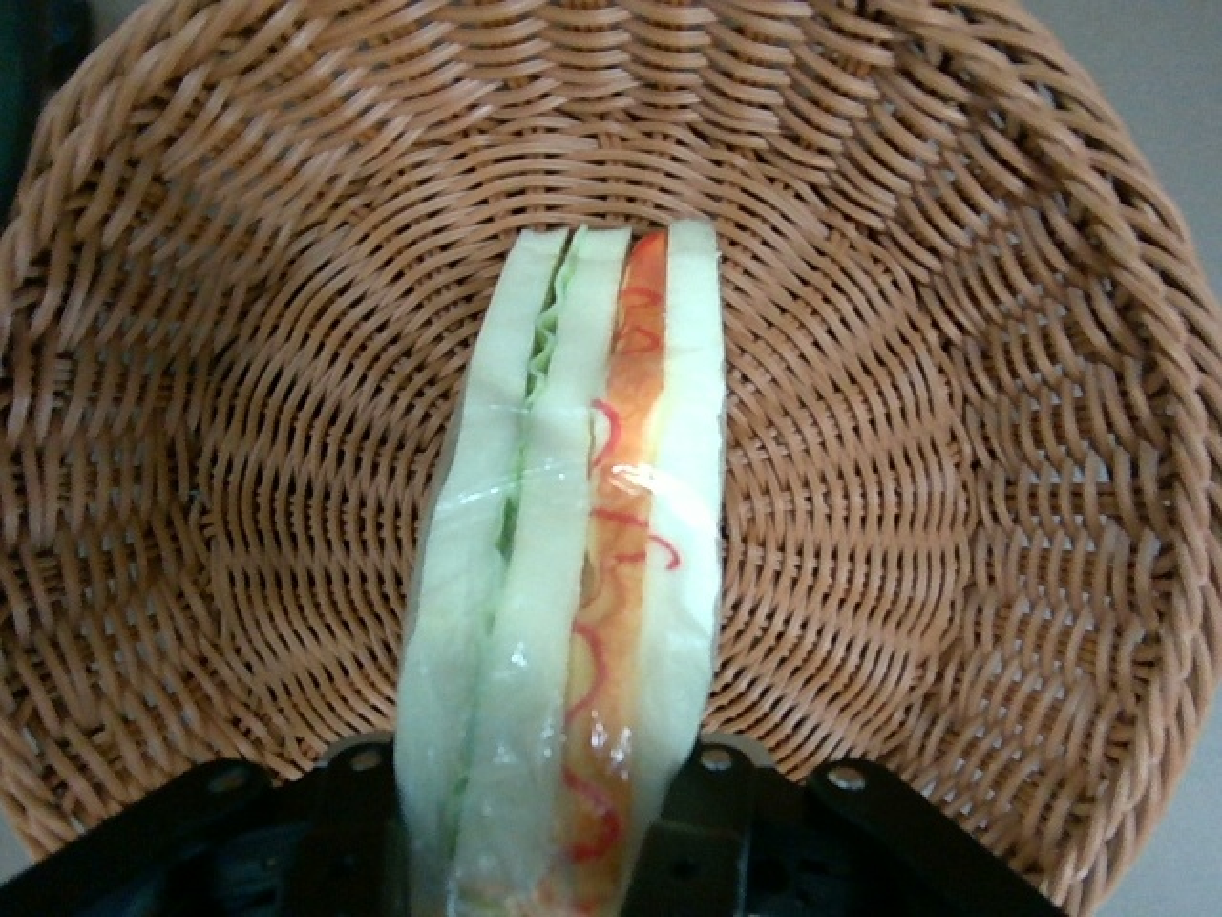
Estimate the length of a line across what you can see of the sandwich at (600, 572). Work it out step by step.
Real span ≈ 5.0 cm
Opposite edges: (422, 557), (720, 583)
Span in pixels = √((720 − 422)² + (583 − 557)²) = 299 px
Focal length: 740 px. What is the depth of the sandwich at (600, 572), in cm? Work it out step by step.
Depth = focal length × real span ÷ span in pixels = 740 × 5.0 ÷ 299 = 12.4 cm
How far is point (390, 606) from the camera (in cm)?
21.1
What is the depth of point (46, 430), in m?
0.17
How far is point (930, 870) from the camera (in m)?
0.10
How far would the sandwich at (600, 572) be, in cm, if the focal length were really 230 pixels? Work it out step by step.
Depth = focal length × real span ÷ span in pixels = 230 × 5.0 ÷ 299 = 3.8 cm
